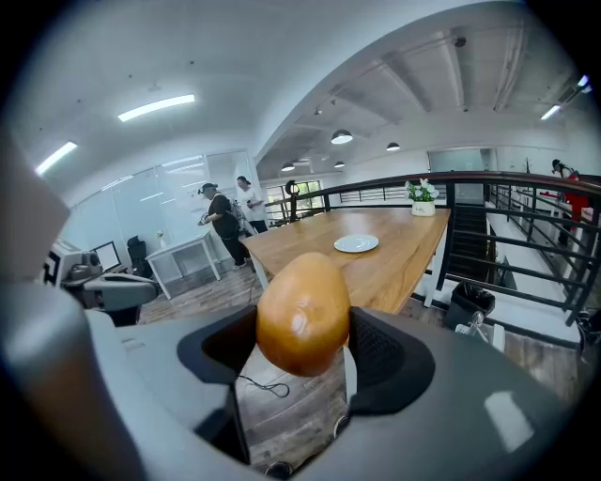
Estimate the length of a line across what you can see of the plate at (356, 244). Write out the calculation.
Real span ≈ 15.6 cm
Edge pixels: (334, 243), (378, 243)
Span in the image = 378 − 334 = 44 px
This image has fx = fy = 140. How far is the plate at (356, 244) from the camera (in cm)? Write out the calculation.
Depth = focal length × real span ÷ span in the image = 140 × 15.6 ÷ 44 = 49.6 cm
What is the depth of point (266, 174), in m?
5.406
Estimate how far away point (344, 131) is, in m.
2.714
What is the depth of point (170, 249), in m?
1.691
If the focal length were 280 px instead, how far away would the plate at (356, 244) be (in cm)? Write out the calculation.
Depth = focal length × real span ÷ span in the image = 280 × 15.6 ÷ 44 = 99.3 cm
